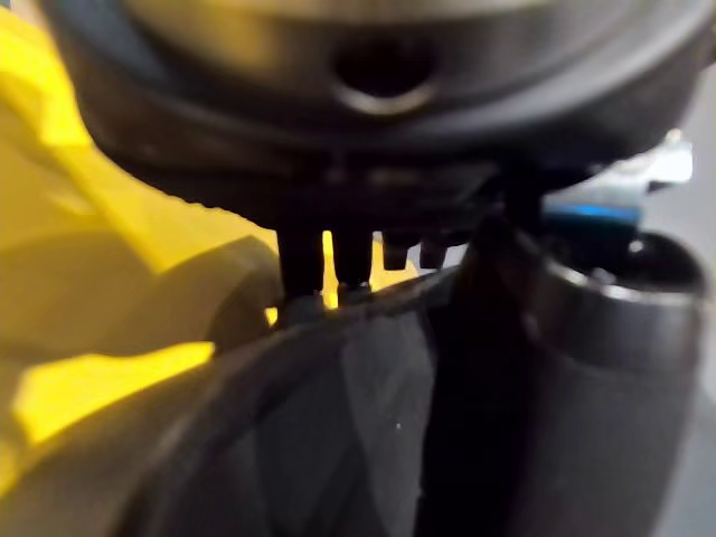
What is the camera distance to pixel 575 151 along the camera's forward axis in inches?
1.97

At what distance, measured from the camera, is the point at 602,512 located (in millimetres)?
53

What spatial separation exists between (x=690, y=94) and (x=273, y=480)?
9.4 centimetres

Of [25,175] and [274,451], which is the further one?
[25,175]

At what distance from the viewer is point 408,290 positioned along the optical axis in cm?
9.1

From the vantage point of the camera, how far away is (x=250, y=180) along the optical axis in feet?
0.20

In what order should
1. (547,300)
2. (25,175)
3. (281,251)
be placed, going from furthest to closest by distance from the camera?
1. (25,175)
2. (281,251)
3. (547,300)

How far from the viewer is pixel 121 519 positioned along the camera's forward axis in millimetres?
50

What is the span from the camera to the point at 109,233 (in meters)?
0.14

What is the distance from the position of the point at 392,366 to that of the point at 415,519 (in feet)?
0.12

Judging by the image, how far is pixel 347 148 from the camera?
50 millimetres

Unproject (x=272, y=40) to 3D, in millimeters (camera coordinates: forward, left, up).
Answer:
(41, 12, 30)

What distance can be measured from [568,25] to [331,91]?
0.03 meters

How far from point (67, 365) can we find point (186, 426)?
85mm

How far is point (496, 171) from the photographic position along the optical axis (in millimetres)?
54

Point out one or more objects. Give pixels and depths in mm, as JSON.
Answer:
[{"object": "housing", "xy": [337, 437], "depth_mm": 74}]

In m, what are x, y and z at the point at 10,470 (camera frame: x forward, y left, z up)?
(0.076, 0.084, -0.042)

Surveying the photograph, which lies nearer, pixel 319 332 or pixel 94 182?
pixel 319 332
